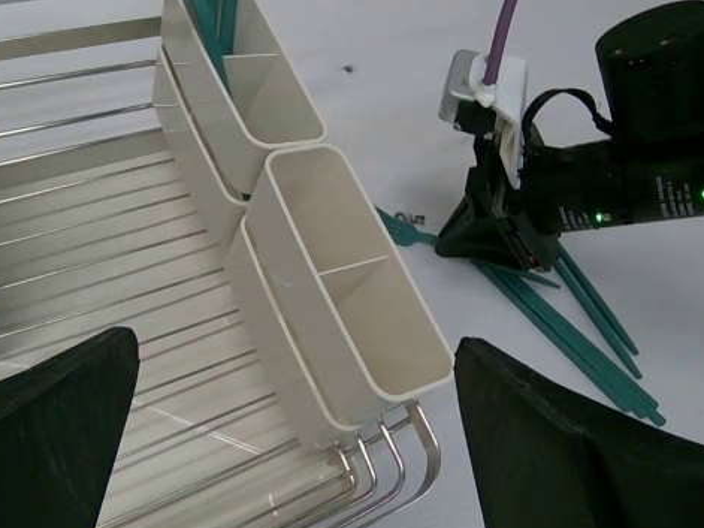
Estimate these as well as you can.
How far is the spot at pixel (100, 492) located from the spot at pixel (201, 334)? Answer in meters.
0.274
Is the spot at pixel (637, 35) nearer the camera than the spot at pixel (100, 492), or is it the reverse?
spot at pixel (100, 492)
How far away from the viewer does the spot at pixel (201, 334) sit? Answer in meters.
0.393
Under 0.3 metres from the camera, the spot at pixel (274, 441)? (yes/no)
No.
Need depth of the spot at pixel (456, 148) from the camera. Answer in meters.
0.558
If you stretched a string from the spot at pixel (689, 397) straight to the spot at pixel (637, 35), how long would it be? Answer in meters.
0.328
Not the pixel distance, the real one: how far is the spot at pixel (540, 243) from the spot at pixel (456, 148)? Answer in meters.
0.181
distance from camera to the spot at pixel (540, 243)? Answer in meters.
0.405
